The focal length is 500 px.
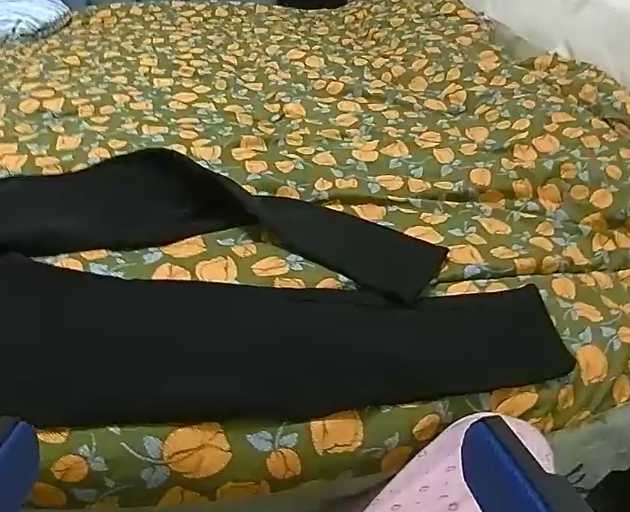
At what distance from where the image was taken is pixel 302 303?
51.1 centimetres

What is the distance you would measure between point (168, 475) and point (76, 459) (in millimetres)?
77

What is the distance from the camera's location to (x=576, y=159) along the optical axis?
0.763 metres

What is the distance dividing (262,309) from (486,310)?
9.78 inches

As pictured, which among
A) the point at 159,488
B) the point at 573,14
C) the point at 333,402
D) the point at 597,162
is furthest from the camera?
the point at 573,14

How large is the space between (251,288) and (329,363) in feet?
0.408

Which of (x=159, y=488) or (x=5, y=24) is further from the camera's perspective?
(x=5, y=24)

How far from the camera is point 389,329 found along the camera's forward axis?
1.630ft

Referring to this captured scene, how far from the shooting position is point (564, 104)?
0.907 metres

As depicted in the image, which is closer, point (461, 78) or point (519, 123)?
point (519, 123)

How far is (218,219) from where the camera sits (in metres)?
0.626

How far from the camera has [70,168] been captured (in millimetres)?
675

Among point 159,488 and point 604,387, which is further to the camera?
point 604,387

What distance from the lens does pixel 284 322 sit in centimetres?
48.3

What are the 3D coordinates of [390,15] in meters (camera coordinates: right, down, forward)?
(0.271, -0.796, 1.520)

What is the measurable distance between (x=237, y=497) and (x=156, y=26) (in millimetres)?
1455

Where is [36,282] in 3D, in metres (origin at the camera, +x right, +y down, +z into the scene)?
(-0.289, 0.026, 0.462)

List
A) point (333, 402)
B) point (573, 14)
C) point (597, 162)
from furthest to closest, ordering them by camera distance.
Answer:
point (573, 14), point (597, 162), point (333, 402)

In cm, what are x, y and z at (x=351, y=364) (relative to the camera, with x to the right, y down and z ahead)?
(3.4, 9.9, 45.4)

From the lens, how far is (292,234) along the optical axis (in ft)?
1.961

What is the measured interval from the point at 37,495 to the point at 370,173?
63.1 cm

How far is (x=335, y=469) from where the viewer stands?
40.9cm

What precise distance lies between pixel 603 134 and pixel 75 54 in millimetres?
1259
